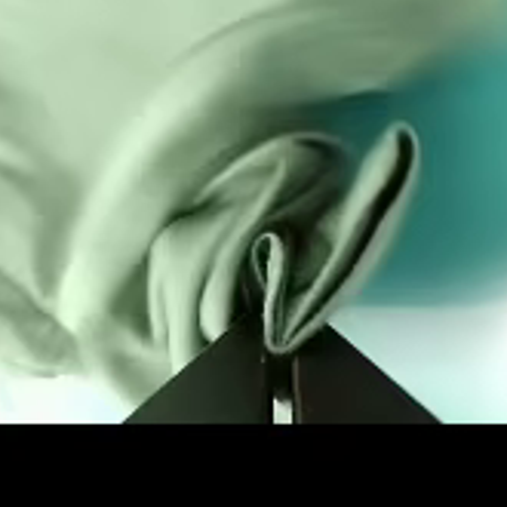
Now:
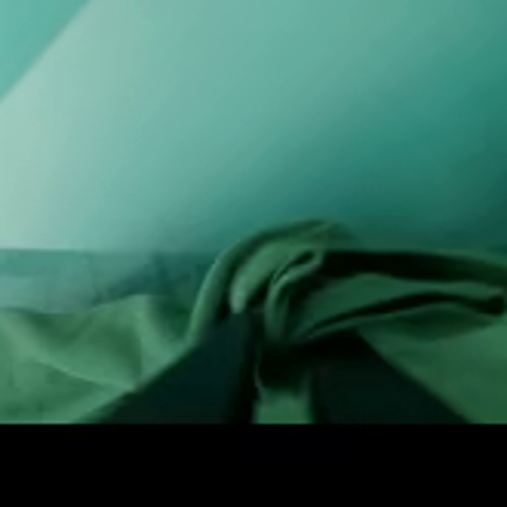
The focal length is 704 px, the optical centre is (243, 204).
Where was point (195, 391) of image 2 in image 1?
on the gripper
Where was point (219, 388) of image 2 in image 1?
on the gripper
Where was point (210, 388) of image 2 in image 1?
on the gripper
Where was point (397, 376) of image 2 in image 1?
on the gripper
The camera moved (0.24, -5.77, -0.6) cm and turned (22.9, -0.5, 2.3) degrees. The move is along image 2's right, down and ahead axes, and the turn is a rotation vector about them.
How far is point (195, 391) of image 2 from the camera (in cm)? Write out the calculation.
Match in image 1: it moves with the camera, so can't triangulate
Depth by eye ~ 11.5 cm
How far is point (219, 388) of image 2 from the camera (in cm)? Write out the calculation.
Match in image 1: it moves with the camera, so can't triangulate
Depth by eye ~ 11.7 cm
